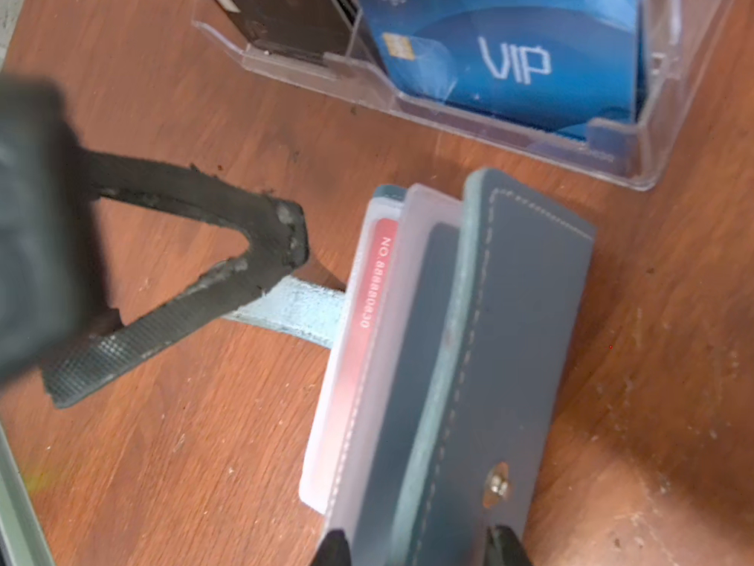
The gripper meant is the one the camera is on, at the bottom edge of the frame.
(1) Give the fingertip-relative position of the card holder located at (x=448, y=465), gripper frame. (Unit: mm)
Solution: right: 7, up: 18, forward: 4
